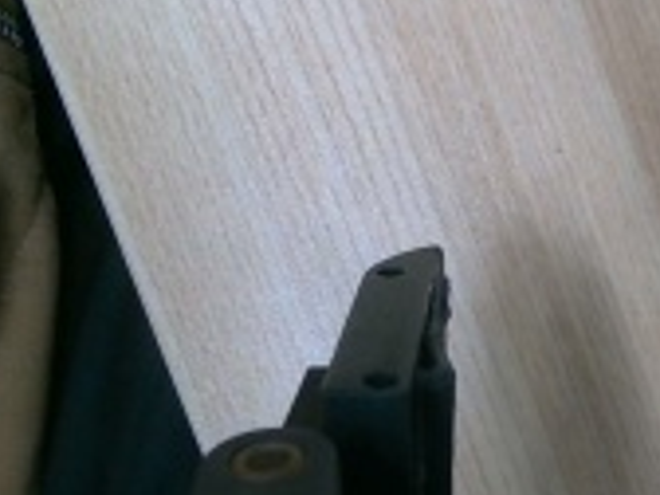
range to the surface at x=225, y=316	5.7 in.
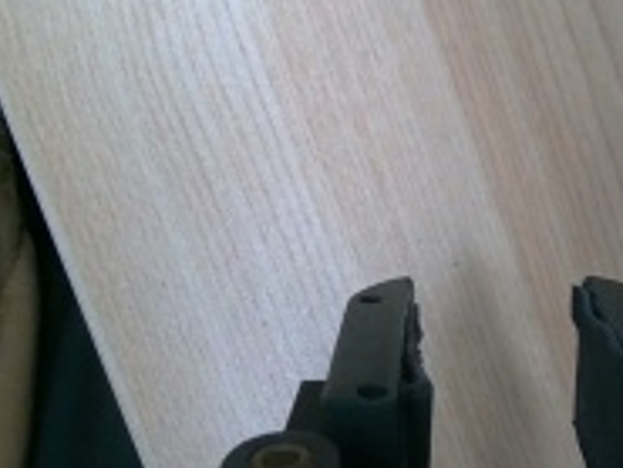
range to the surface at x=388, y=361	3.1 in.
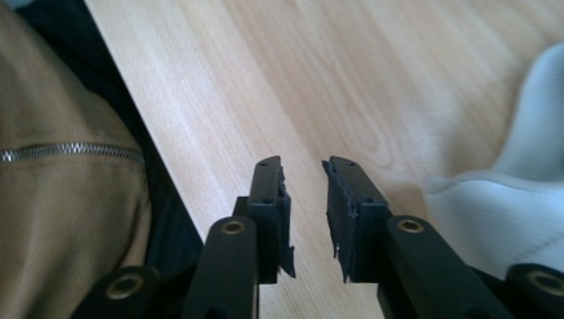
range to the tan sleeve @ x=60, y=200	7.6 in.
